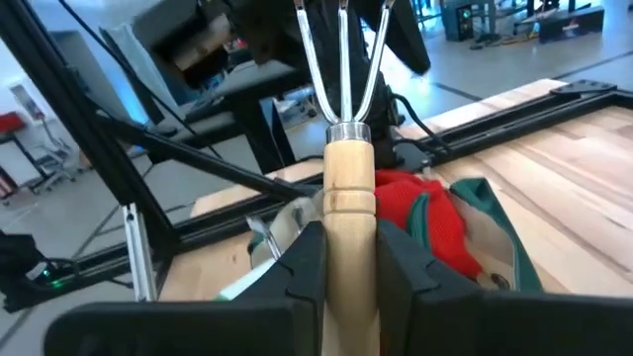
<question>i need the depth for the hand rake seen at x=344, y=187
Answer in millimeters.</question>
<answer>Roughly 100 mm.</answer>
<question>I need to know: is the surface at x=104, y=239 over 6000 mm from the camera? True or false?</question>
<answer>False.</answer>
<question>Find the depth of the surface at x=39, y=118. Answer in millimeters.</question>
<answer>Roughly 4038 mm.</answer>
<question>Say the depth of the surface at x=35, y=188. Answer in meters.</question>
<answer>Roughly 4.348 m.</answer>
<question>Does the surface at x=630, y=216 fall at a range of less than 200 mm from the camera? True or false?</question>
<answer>False.</answer>
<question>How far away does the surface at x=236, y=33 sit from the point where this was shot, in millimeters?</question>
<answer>Roughly 166 mm.</answer>
